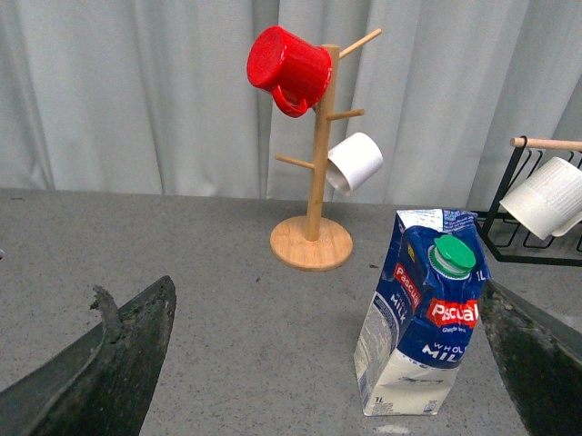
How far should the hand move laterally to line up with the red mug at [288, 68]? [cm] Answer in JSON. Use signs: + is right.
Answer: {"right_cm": -1.0}
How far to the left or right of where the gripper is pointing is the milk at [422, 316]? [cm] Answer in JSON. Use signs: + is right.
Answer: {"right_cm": 8.8}
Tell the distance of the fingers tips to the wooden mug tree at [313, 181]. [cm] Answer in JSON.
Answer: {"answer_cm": 41.9}
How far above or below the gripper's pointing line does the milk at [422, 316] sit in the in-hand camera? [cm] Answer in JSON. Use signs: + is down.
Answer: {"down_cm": 12.2}
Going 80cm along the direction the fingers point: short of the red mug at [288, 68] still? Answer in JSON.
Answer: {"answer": false}
